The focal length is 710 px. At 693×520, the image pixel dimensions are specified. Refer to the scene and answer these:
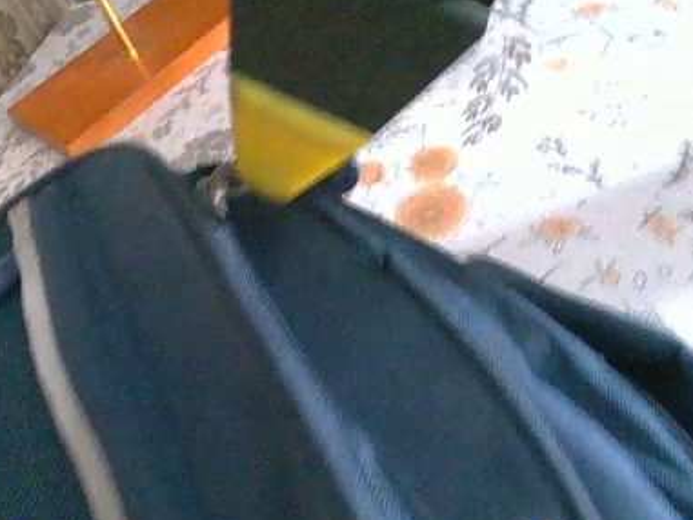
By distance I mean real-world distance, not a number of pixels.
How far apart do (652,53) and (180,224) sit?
34.6 centimetres

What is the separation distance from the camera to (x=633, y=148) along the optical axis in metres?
0.391

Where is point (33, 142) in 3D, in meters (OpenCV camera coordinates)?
(-0.264, -0.100, 0.583)

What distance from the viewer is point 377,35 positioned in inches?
6.05

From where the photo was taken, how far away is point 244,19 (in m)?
0.153

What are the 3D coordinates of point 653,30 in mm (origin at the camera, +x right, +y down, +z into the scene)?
(183, -137, 454)

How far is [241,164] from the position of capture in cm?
18.1

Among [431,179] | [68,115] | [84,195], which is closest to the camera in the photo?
[84,195]

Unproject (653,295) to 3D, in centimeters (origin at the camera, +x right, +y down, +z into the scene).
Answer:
(13.5, 1.6, 32.6)

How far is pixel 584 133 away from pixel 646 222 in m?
0.076

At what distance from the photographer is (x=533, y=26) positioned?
492 millimetres

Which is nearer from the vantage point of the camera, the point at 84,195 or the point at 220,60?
the point at 84,195

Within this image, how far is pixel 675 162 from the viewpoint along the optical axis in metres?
0.376

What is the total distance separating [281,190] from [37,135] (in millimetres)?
461

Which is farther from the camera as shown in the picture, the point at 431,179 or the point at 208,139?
the point at 208,139

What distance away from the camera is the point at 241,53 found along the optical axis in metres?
0.157

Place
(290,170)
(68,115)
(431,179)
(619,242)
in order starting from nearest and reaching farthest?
1. (290,170)
2. (619,242)
3. (431,179)
4. (68,115)

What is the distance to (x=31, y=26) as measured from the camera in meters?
0.747

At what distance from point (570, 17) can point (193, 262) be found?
1.258 ft

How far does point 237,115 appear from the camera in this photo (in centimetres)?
16.6

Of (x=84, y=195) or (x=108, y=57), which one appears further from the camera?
(x=108, y=57)

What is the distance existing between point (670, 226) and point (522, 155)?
0.299 feet
